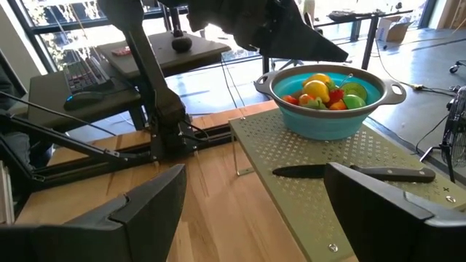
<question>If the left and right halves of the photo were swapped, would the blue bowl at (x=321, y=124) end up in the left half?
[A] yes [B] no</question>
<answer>[A]</answer>
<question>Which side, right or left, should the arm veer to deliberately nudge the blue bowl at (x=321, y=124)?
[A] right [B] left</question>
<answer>[A]</answer>
